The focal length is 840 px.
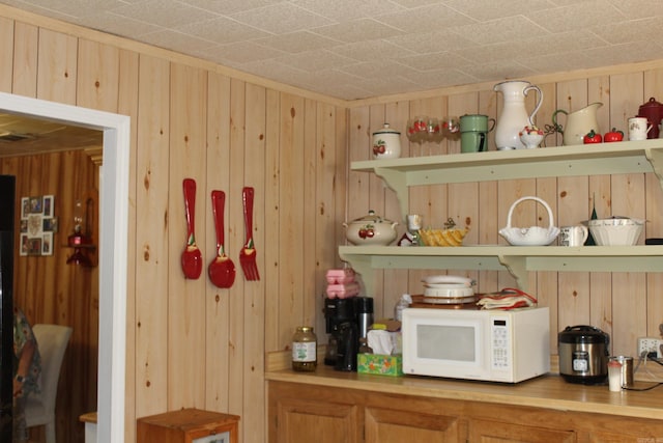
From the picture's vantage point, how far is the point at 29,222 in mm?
6133

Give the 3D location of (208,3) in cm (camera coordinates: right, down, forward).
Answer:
(-40, -70, 271)

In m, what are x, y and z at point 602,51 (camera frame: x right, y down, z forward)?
(1.06, -0.66, 3.29)

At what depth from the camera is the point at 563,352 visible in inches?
131

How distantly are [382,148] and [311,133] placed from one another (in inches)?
16.7

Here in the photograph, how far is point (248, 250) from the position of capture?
3627 mm

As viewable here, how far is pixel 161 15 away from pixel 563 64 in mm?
1679

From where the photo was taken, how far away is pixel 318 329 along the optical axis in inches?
161

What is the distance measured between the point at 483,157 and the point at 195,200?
47.6 inches

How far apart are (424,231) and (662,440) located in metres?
1.30

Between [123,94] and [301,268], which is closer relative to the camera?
[123,94]

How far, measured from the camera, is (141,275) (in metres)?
3.18

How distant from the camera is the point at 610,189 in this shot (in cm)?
354

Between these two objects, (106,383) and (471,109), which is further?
(471,109)

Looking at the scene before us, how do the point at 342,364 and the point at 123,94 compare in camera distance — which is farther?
the point at 342,364

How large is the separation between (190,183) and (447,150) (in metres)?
1.29

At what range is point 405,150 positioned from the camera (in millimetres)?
4117

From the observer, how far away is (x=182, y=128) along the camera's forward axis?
338 centimetres

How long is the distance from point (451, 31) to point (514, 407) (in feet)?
4.57

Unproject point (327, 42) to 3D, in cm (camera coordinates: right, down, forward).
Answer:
(-1, -67, 316)

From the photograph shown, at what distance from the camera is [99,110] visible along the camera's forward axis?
9.93ft
